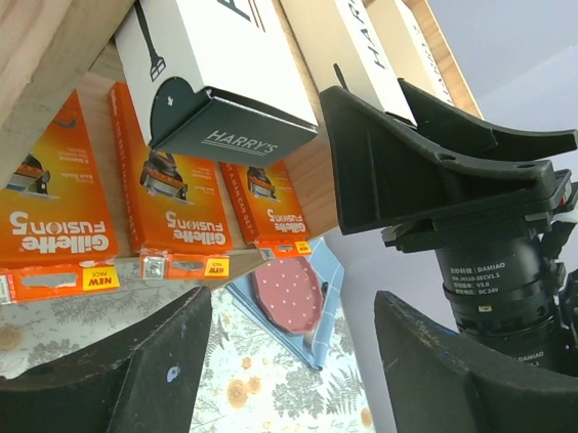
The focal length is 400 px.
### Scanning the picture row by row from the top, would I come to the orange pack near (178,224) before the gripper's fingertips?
Yep.

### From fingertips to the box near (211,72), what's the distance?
I'd put it at 8.1 centimeters.

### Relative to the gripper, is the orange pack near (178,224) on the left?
Yep

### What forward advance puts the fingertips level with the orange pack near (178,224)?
About 17.7 centimeters along the axis.

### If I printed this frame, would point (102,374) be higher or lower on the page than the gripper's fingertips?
Point (102,374) is lower in the frame.

